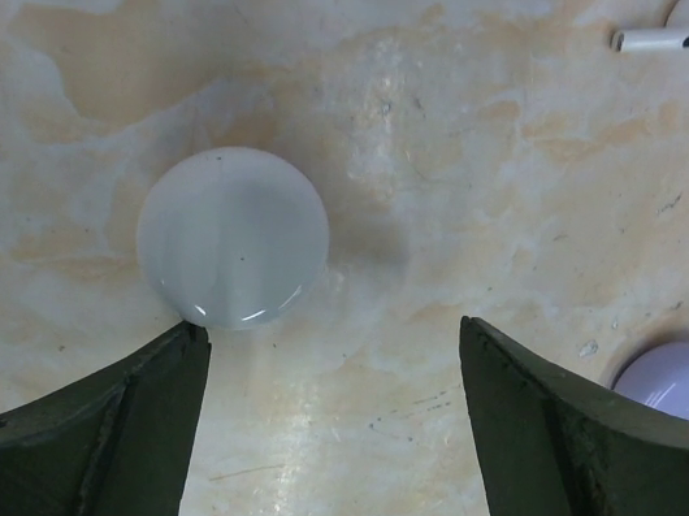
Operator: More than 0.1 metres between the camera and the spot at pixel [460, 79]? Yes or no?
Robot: Yes
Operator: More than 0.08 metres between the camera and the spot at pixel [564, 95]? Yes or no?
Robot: Yes
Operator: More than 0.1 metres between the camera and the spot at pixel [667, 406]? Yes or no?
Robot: Yes
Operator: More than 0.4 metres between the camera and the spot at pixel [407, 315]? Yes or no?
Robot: No
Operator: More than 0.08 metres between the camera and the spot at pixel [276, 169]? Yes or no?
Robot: Yes
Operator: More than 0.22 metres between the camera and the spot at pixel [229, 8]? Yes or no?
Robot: No
